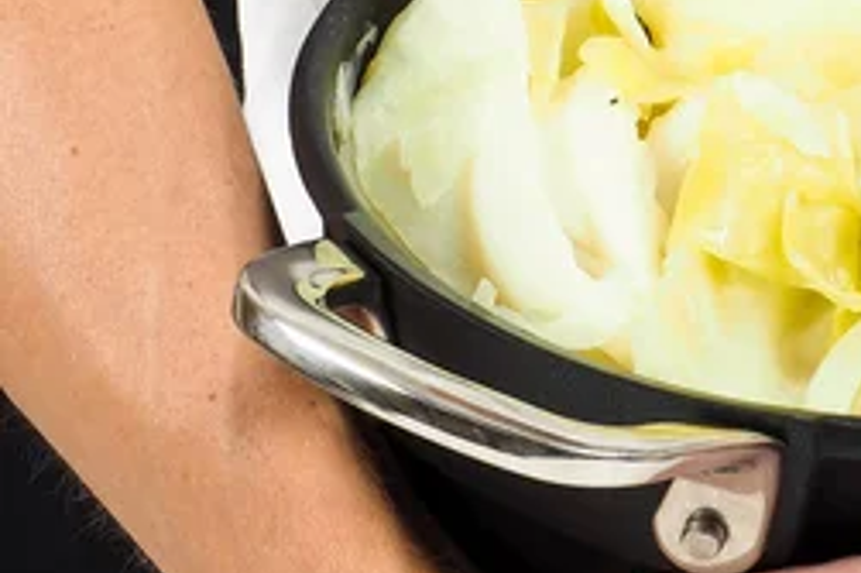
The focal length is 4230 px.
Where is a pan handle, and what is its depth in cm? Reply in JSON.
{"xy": [509, 427], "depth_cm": 89.1}
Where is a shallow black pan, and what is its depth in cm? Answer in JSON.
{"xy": [711, 461], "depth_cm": 90.1}
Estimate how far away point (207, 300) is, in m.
1.00
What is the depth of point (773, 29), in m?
1.06
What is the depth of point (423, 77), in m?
1.02
